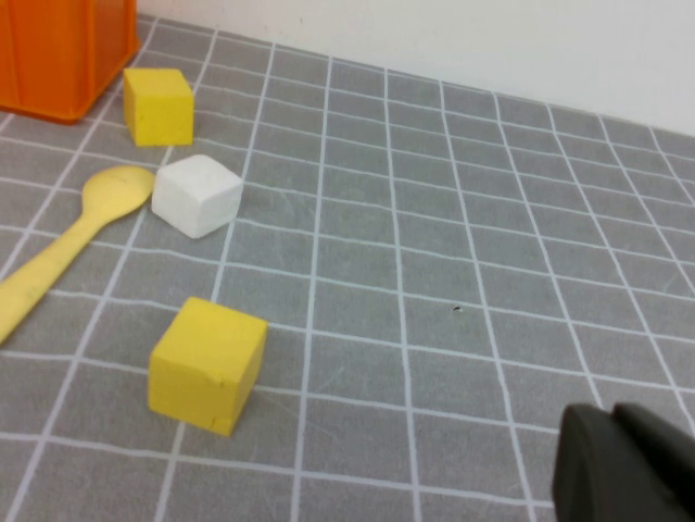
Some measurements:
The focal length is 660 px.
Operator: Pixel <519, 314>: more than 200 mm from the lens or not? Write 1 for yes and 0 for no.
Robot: 1
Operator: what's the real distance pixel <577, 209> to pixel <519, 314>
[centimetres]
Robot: Roughly 13.7 cm.
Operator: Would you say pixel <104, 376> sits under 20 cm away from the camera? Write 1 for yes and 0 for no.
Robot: 0
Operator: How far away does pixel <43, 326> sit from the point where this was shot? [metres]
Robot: Roughly 0.289 m.
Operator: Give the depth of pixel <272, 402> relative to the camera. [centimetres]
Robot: Roughly 28.5 cm.
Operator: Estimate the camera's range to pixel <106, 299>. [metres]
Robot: Roughly 0.308 m.
